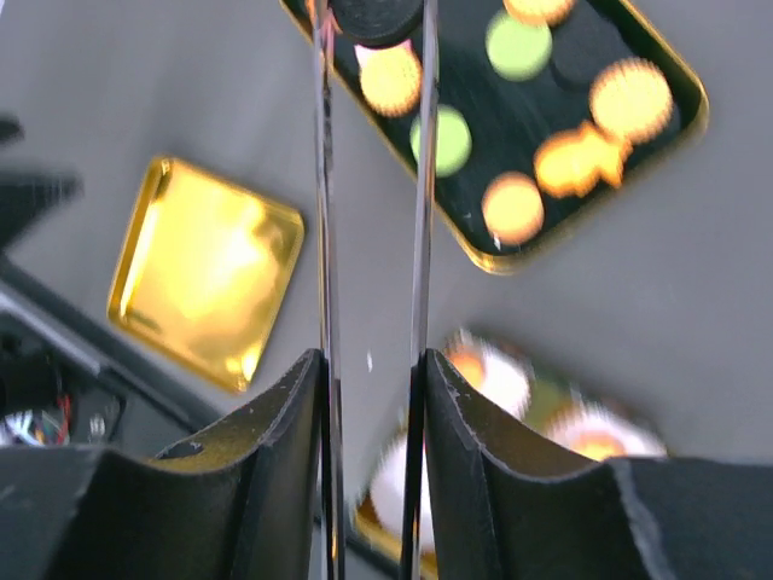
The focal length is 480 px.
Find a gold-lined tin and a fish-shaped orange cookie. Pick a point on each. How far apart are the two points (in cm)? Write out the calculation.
Gold-lined tin: pixel (208, 260), depth ~ 44.1 cm
Fish-shaped orange cookie: pixel (577, 157), depth ~ 32.6 cm
Offset across the image ~ 30.5 cm
Depth offset = 44.1 - 32.6 = 11.5 cm
Distance = sqrt(offset across the image**2 + depth offset**2) = sqrt(30.5**2 + 11.5**2) = 32.6 cm
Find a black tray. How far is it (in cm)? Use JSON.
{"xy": [511, 117], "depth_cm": 35.3}
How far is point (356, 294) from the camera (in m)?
0.399
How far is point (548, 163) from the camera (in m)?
0.331
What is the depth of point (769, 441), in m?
0.315
